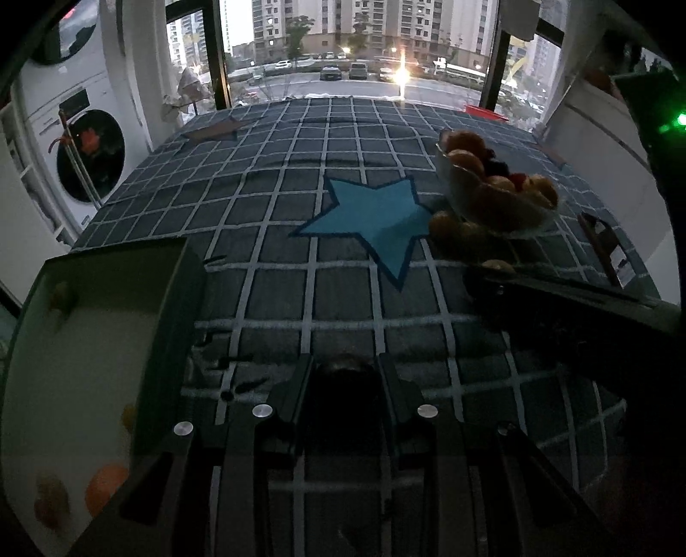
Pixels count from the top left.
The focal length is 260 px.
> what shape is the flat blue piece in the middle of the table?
It's a five-pointed star.
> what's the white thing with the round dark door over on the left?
It's a front-loading laundry machine, like a washer.
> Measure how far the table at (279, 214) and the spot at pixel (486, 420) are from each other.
7.8 inches.
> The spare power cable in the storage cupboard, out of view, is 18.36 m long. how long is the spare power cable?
18.36 m
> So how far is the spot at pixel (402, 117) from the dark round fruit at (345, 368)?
16.1 inches.
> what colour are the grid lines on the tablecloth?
The grid lines are white or light grey.
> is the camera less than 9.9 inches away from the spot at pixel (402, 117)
No.
